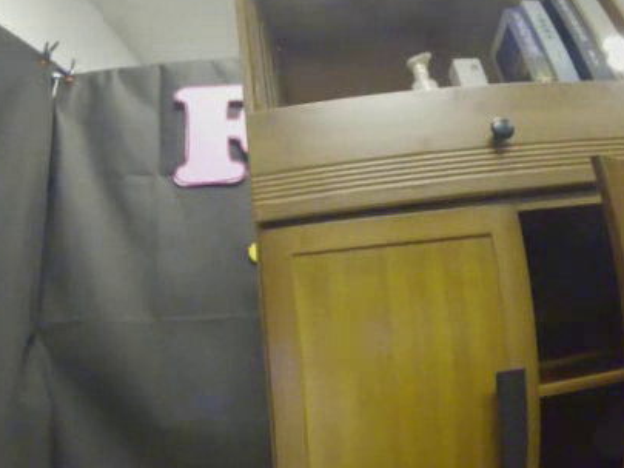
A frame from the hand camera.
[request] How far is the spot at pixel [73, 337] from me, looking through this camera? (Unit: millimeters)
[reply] 1124
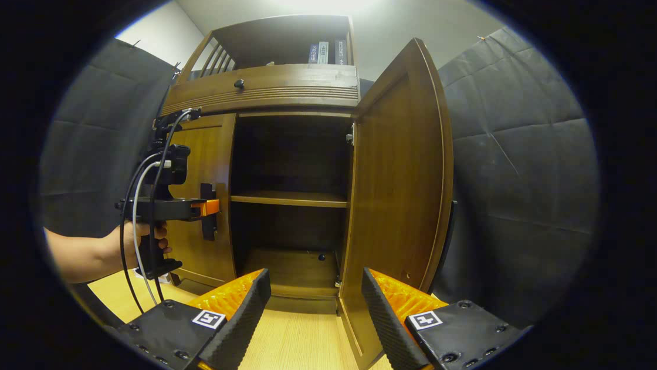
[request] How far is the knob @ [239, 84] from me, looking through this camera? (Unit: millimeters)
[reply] 344
